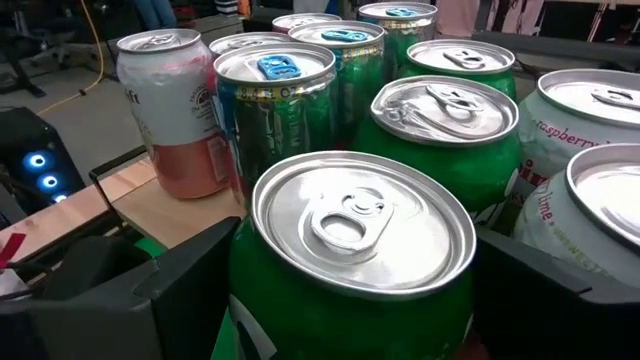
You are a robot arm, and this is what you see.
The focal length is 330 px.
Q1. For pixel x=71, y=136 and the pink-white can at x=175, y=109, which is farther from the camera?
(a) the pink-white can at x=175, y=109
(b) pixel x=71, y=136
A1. (b)

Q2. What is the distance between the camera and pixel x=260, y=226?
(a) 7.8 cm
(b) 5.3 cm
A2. (a)

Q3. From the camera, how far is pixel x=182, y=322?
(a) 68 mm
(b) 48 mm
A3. (a)

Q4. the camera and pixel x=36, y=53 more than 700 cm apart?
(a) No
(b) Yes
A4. (a)

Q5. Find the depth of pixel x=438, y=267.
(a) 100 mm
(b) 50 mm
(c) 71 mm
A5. (c)

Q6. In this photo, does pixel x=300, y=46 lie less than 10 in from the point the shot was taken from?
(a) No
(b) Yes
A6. (b)

